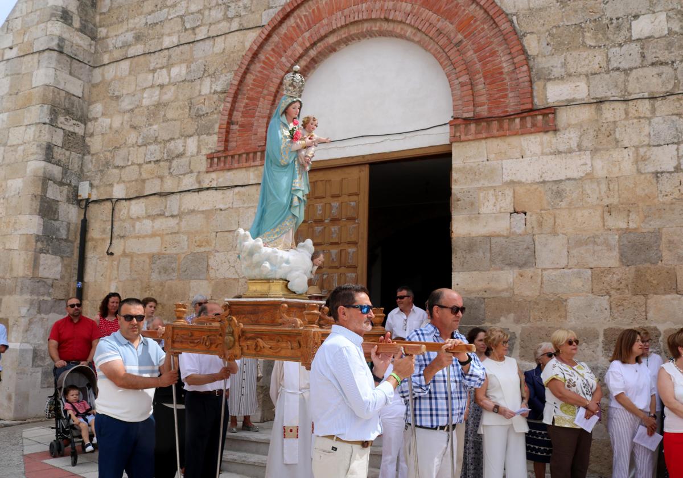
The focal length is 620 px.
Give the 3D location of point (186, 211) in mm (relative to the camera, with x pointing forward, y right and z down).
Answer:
(8969, -2220, -388)

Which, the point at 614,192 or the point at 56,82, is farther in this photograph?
the point at 56,82

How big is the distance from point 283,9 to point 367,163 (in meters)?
2.49

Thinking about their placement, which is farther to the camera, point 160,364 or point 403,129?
point 403,129

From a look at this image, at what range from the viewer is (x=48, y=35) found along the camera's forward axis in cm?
988

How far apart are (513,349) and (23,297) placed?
709 cm

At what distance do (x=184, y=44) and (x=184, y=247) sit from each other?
122 inches

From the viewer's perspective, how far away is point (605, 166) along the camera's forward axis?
6.37m

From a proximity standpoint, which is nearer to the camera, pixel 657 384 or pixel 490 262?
pixel 657 384

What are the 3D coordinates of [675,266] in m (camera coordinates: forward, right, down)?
(5.98, 3.20, 0.26)

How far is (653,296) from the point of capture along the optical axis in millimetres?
6023

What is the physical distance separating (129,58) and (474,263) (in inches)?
260

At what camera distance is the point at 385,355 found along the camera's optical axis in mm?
3312

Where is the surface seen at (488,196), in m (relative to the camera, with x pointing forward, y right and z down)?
(6.90, 1.63, -0.48)

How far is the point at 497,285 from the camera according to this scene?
6695 mm

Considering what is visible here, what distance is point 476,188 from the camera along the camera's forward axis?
22.9 ft

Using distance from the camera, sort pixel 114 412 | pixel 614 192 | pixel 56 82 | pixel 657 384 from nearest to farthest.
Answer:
pixel 114 412 < pixel 657 384 < pixel 614 192 < pixel 56 82

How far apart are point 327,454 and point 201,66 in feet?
24.2

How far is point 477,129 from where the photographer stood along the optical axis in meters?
7.05

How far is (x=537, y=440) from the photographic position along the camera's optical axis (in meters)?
5.44

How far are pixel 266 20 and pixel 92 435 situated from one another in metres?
5.78

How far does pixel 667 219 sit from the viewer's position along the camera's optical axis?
608 centimetres

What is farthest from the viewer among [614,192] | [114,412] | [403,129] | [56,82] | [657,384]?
[56,82]
